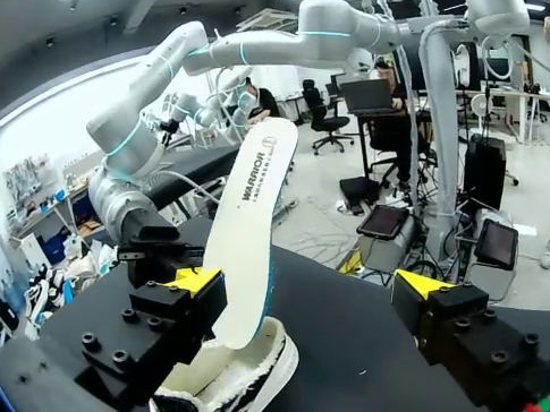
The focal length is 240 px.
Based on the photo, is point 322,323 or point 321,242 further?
point 321,242

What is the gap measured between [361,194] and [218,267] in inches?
76.25

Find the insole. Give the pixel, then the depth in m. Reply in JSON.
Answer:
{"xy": [246, 251], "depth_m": 0.223}

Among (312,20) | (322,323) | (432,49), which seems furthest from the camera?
(432,49)

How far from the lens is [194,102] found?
4.241ft

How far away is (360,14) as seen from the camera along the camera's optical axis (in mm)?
458

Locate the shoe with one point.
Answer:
(223,404)

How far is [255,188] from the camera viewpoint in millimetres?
242

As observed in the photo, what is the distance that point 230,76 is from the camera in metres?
1.270

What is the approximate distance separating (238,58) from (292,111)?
5.207 meters

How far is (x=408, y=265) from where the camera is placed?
106.1 centimetres

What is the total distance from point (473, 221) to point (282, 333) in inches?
45.79

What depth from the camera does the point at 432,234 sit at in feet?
3.226

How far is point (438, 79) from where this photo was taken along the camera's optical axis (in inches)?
23.77

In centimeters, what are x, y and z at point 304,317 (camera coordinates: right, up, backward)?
(3.6, -15.6, -30.6)

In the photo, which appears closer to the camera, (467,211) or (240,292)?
(240,292)

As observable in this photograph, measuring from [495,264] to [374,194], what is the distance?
1.415 m

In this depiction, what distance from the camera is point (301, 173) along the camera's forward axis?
301.9 cm

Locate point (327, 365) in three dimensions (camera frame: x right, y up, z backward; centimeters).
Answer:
(5.3, -18.9, -23.2)
